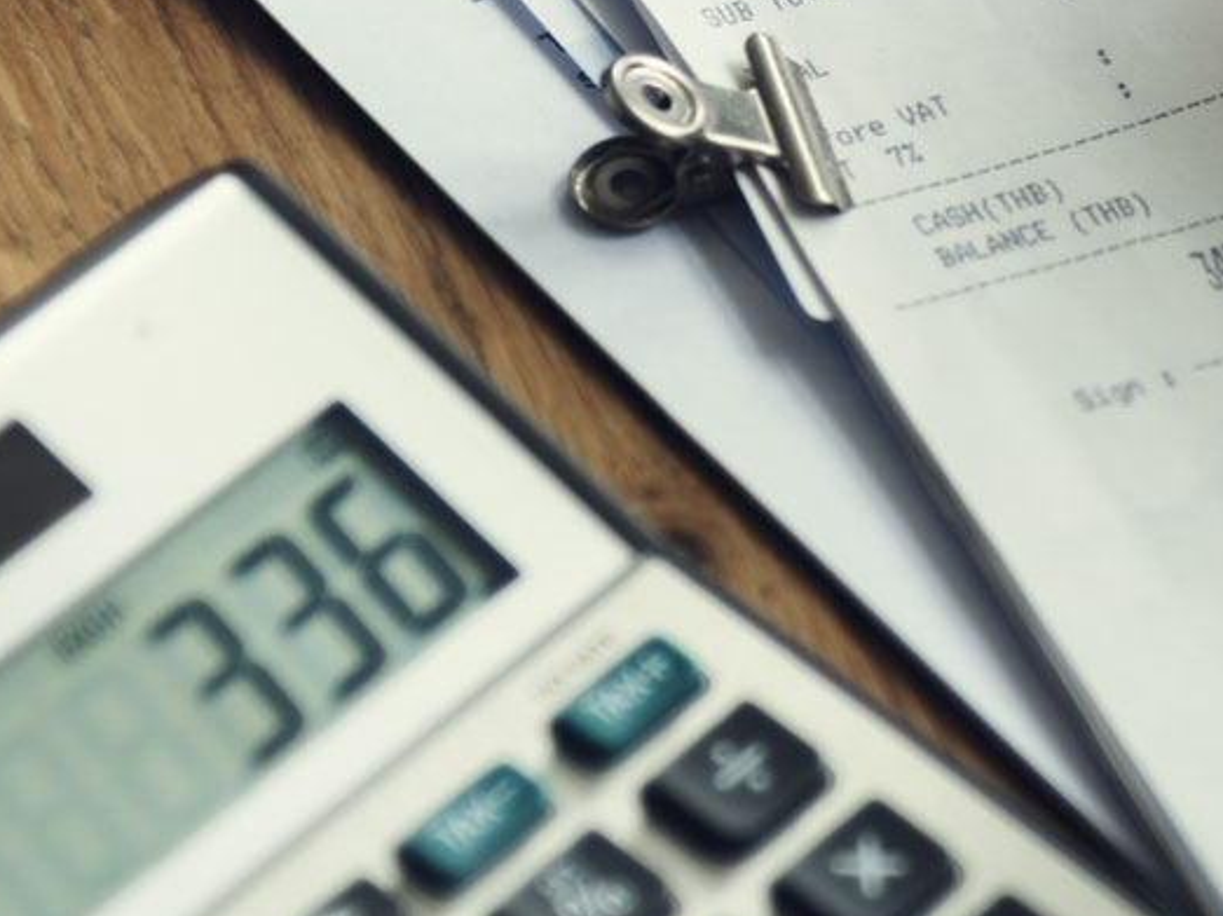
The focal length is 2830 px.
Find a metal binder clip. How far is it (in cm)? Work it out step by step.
Pixel: (706, 139)
Opposite edges: (577, 158), (821, 120)
Apparent size = √((821 - 577)² + (158 - 120)²) = 247 px
Real size ≈ 2.6 cm
Depth = focal length · real size / apparent size = 2830 · 2.6 / 247 = 29.8 cm
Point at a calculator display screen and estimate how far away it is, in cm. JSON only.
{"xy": [87, 753], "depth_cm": 24.5}
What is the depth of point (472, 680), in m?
0.252
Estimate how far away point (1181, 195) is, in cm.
30.1
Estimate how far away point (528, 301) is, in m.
0.295
